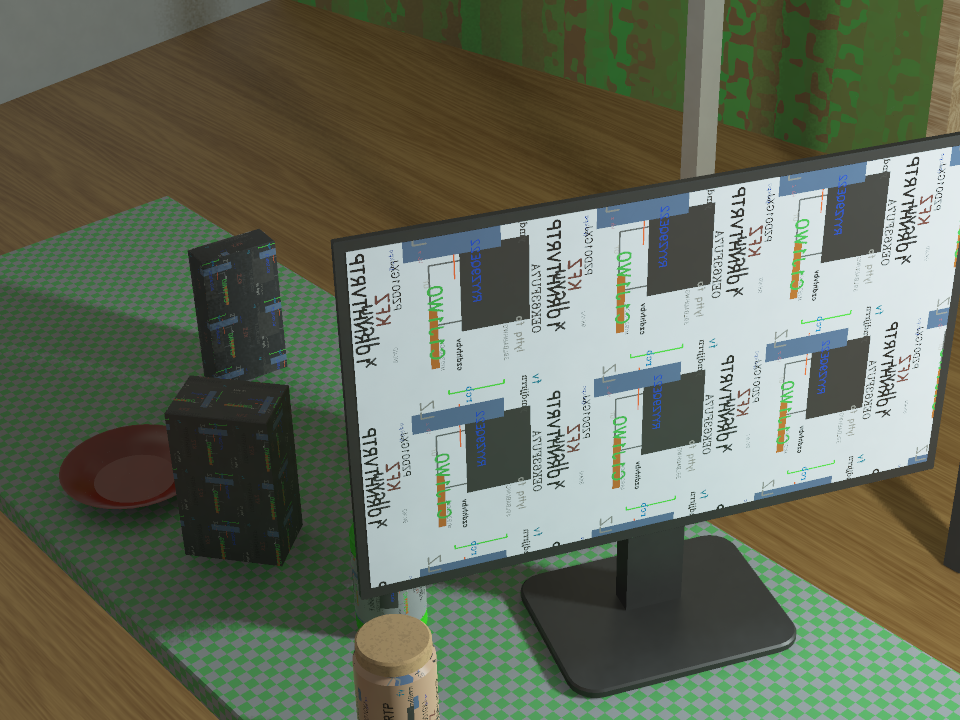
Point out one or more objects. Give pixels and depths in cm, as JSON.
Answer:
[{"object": "jar", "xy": [395, 670], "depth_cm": 127.5}, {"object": "box", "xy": [235, 469], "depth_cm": 154.1}]

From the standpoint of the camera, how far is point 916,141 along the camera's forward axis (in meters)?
1.339

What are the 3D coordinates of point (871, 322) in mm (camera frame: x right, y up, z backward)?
(338, 32, -1417)

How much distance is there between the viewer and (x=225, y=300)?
1.815 m

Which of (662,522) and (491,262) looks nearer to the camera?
(491,262)

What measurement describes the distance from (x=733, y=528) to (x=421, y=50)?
99.18 inches

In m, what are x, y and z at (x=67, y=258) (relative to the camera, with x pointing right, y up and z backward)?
(-0.539, 0.133, -2.144)

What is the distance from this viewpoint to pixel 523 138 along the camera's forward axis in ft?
14.857

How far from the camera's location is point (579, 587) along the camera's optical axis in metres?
1.541

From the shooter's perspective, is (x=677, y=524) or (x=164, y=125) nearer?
(x=677, y=524)

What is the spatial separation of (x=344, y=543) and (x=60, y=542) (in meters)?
0.284

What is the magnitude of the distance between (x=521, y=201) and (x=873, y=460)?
9.037 ft

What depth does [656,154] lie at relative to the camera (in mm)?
4420

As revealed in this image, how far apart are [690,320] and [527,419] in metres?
0.157

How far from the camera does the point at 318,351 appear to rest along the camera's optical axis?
1.932m

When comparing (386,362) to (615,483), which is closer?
(386,362)

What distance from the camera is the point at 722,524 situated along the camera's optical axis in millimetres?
3044

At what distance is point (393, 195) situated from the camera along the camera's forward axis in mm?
4246
